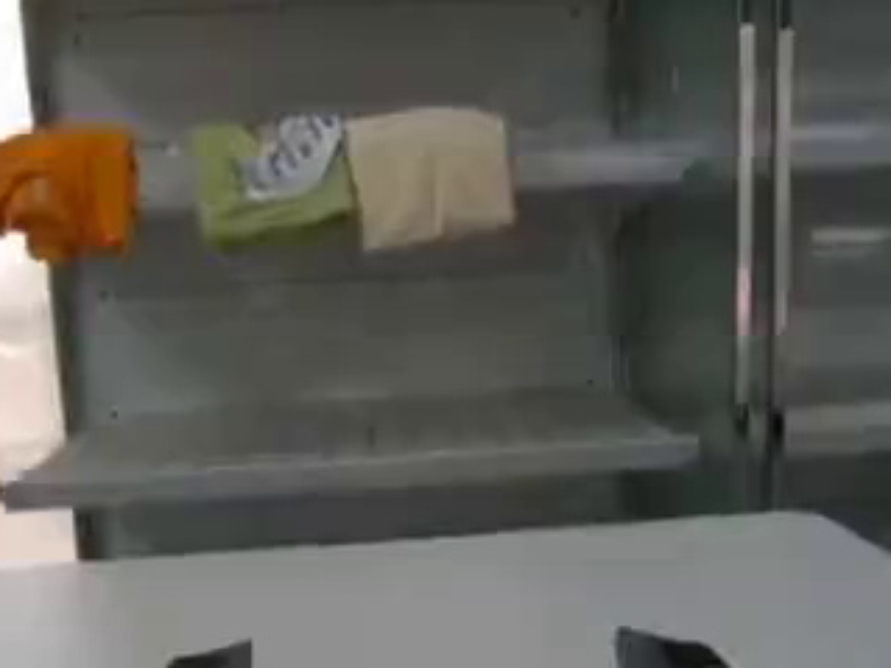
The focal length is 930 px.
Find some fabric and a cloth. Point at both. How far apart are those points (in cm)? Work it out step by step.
Fabric: at (261, 202), depth: about 110.8 cm
Cloth: at (428, 152), depth: about 111.6 cm
Difference across the image: about 21.0 cm
Depth difference = 111.6 - 110.8 = 0.8 cm
Total distance = sqrt(difference across the image^2 + depth difference^2) = sqrt(21.0^2 + 0.8^2) = 21.0 cm
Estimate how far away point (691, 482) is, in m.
1.25
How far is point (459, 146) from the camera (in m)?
1.12
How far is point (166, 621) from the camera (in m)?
0.54
